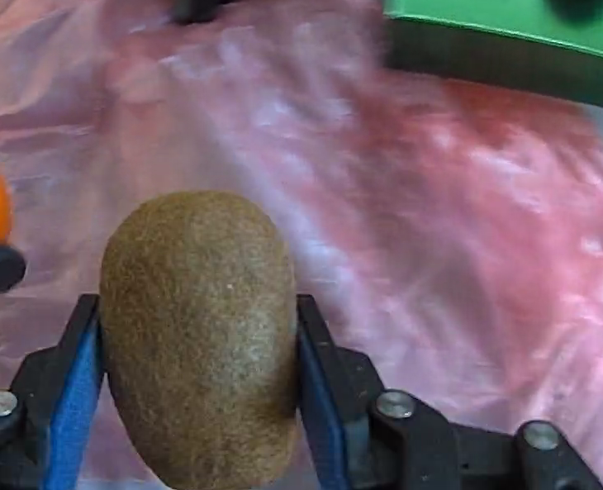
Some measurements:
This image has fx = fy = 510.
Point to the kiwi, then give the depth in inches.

(200, 340), 3.6 in

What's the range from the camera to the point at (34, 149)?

7.8 in

